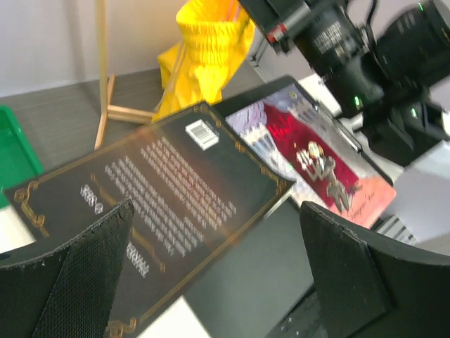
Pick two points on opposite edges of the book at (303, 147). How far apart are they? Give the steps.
Physical size ≈ 19.7 cm
Opposite edges: (262, 99), (371, 226)
Size in pixels = √((371 - 262)² + (226 - 99)²) = 167 px
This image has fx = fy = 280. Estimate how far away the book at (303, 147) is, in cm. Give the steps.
Depth = focal length × physical size / size in pixels = 280 × 19.7 / 167 = 33.0 cm
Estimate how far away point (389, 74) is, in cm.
26.6
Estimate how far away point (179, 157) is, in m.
0.264
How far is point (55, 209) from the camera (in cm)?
20.4
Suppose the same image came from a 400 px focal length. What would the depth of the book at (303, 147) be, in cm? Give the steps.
Depth = focal length × physical size / size in pixels = 400 × 19.7 / 167 = 47.2 cm
